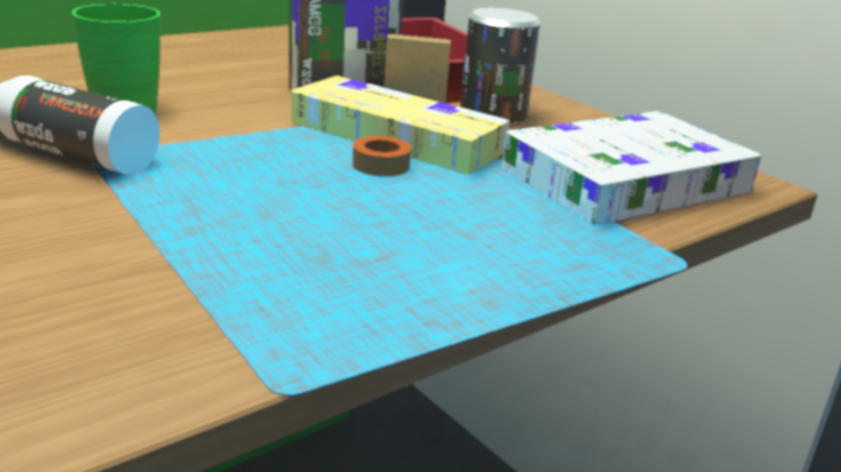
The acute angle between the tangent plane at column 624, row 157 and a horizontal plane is 0°.
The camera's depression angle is 26°.
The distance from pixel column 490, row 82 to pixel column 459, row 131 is 12.6cm.
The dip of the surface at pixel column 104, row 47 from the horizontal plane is 86°.
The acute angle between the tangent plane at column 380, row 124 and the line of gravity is 1°.
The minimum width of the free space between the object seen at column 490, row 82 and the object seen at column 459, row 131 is 5.9cm.
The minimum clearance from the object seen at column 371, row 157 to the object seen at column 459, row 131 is 0.8cm.
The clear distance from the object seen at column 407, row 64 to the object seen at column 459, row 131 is 2.0cm.
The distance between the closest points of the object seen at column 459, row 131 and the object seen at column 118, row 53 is 12.6cm.
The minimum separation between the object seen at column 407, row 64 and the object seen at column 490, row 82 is 1.7cm.
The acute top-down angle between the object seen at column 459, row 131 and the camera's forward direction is 60°.
